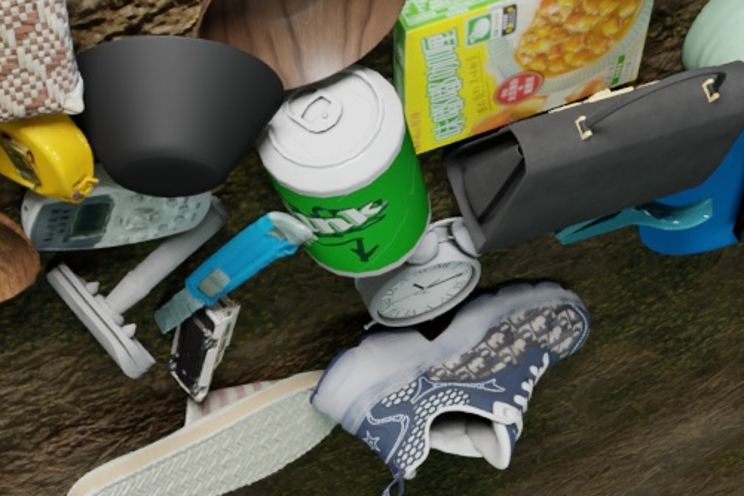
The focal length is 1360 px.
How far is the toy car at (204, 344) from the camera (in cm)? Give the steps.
Edge pixels: (232, 300), (190, 401)
Actual size across the view ≈ 8.0 cm
Apparent size = sqrt((232 - 190)^2 + (401 - 300)^2) = 109 px
Depth = focal length * actual size / apparent size = 1360 * 8.0 / 109 = 99.8 cm
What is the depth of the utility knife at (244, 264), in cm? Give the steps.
Edge pixels: (154, 317), (304, 221)
Actual size across the view ≈ 11.6 cm
Apparent size = sqrt((304 - 154)^2 + (317 - 221)^2) = 178 px
Depth = focal length * actual size / apparent size = 1360 * 11.6 / 178 = 88.6 cm
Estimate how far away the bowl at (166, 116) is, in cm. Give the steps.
Edge pixels: (84, 96), (284, 96)
Actual size across the view ≈ 10.7 cm
Apparent size = 284 - 84 = 200 px
Depth = focal length * actual size / apparent size = 1360 * 10.7 / 200 = 72.8 cm
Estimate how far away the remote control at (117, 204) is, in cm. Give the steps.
Edge pixels: (20, 215), (214, 196)
Actual size across the view ≈ 11.7 cm
Apparent size = sqrt((214 - 20)^2 + (215 - 196)^2) = 195 px
Depth = focal length * actual size / apparent size = 1360 * 11.7 / 195 = 81.6 cm
